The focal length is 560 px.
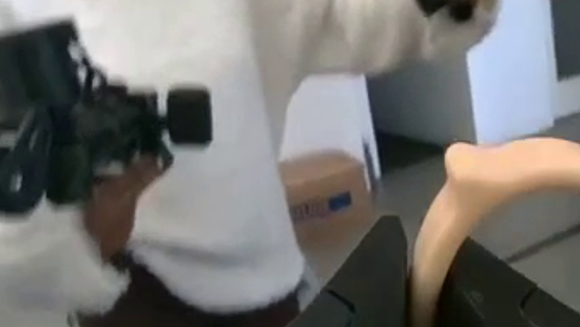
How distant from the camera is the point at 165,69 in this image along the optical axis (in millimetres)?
707

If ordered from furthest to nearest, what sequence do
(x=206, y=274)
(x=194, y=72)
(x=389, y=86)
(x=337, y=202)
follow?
1. (x=389, y=86)
2. (x=337, y=202)
3. (x=206, y=274)
4. (x=194, y=72)

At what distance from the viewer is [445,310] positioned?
8.4cm

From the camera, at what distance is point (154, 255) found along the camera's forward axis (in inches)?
32.74

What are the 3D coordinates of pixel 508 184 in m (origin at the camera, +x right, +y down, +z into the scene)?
(0.032, 0.003, 0.077)

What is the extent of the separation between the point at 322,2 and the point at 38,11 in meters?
0.348

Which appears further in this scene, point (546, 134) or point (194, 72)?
point (546, 134)

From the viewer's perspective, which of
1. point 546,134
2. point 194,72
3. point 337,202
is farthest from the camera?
point 546,134

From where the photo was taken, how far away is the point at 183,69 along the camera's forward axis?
71.3 cm

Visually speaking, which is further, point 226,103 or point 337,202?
point 337,202

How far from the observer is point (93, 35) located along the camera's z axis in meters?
0.690

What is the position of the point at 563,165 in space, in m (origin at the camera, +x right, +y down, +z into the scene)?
(0.041, 0.000, 0.079)

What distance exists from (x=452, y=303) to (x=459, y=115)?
4.131 meters

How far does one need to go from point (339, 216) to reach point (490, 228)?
853mm

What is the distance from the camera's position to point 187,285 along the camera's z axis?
0.847m

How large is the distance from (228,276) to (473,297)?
0.805m

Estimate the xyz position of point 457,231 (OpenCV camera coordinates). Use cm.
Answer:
(2.5, 1.0, 8.2)

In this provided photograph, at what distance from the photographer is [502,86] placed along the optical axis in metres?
3.962

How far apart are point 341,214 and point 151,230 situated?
8.170 feet

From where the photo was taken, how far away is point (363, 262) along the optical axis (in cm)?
8.3

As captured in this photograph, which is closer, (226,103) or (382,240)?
(382,240)

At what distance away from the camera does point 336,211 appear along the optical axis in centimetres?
321.8

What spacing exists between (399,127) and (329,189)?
163.9 cm
